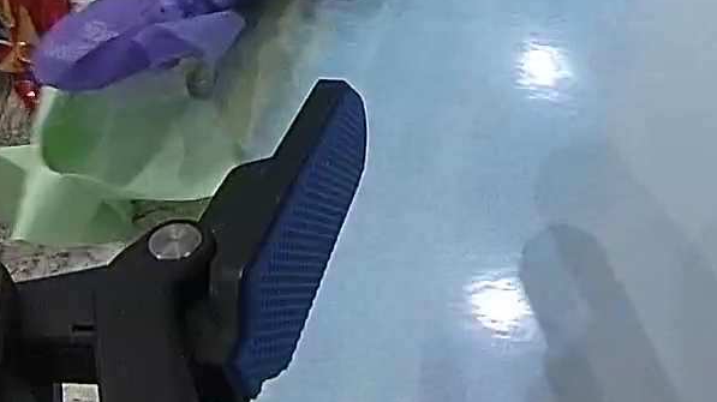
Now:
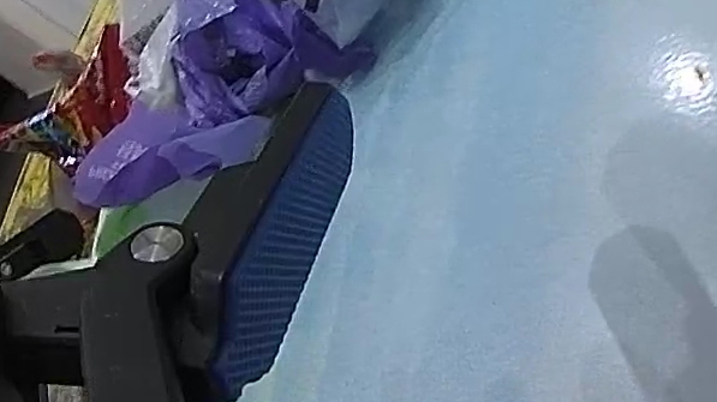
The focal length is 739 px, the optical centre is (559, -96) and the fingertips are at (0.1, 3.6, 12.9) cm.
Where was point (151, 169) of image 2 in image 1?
[123, 55]
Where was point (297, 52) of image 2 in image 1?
out of view
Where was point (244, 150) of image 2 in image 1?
[221, 45]
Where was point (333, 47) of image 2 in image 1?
out of view
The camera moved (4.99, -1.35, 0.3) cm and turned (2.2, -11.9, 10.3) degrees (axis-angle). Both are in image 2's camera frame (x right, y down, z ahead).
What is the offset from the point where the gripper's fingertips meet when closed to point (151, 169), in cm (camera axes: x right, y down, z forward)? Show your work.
In image 1: (123, 55)
Lens distortion: too large to triangulate
Depth by eye ≈ 17.4 cm
Right of the camera ≈ -11.4 cm
Down from the camera ≈ 7.4 cm
Offset = (right, down, depth) - fingertips = (-11.4, 7.4, 17.4) - (0.1, 3.6, 12.9) = (-11.5, 3.8, 4.5) cm
If I closed now, would that point be between the fingertips? no
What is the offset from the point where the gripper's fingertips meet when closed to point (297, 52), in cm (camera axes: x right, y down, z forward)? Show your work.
In image 1: out of view, so can't triangulate
Depth by eye ≈ 19.4 cm
Right of the camera ≈ -7.3 cm
Down from the camera ≈ 4.1 cm
Offset = (right, down, depth) - fingertips = (-7.3, 4.1, 19.4) - (0.1, 3.6, 12.9) = (-7.4, 0.5, 6.5) cm
If I closed now, would that point be between the fingertips? no
